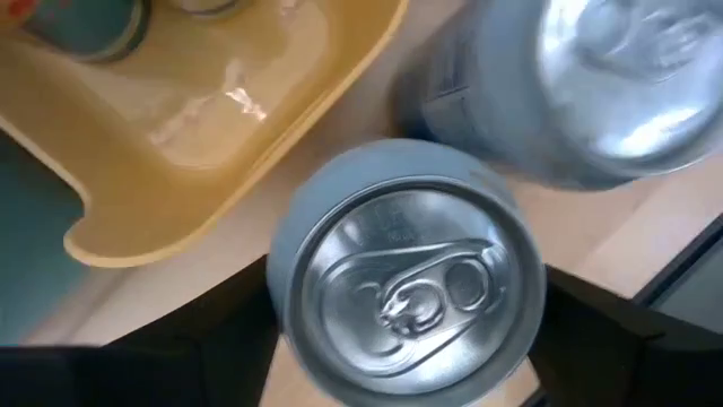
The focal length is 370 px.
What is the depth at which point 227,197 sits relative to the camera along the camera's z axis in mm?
116

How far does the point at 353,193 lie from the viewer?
0.241 feet

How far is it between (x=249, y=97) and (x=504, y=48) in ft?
0.429

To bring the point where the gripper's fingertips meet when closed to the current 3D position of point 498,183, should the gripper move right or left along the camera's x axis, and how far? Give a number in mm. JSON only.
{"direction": "right", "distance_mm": 19}

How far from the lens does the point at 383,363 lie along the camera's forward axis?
0.253 ft

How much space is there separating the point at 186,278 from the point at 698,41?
0.213 m

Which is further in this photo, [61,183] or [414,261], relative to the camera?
[61,183]

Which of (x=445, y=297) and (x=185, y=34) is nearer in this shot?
(x=445, y=297)

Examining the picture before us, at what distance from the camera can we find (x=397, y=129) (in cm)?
19.0

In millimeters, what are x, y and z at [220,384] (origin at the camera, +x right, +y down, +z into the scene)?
(-26, 32, 65)

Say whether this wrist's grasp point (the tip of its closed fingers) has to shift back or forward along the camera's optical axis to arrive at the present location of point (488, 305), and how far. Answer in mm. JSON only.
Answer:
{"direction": "back", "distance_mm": 32}

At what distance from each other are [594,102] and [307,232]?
2.53 inches

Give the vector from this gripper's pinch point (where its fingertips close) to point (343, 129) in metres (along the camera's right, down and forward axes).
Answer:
(-0.021, -0.058, 0.077)

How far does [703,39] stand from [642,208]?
175 millimetres

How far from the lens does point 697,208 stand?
220 millimetres

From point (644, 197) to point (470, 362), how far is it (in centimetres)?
20.0

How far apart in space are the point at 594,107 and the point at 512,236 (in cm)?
3.1

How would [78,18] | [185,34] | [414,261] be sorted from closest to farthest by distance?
1. [414,261]
2. [78,18]
3. [185,34]

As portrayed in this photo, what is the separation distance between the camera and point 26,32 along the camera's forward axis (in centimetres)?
12.5

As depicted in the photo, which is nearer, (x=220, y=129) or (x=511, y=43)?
(x=511, y=43)

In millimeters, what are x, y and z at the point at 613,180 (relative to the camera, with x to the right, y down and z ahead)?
(56, -6, 81)

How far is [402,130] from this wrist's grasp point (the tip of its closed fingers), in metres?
0.100

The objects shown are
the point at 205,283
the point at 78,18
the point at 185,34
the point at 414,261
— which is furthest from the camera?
the point at 205,283

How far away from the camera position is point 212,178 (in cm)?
17.3

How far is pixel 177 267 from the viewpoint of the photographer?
0.190 m

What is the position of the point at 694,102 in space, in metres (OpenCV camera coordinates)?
(0.069, -0.022, 0.076)

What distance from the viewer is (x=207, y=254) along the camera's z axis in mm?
191
